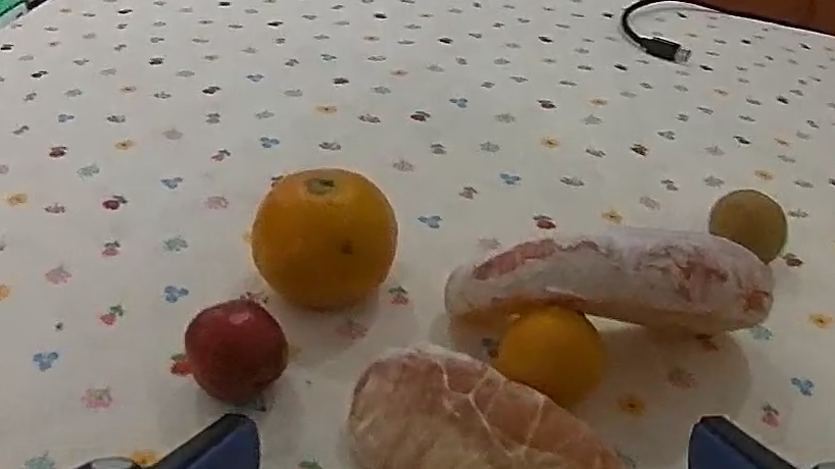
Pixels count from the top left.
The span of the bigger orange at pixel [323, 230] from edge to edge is 4cm.
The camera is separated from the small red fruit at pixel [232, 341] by 16cm.
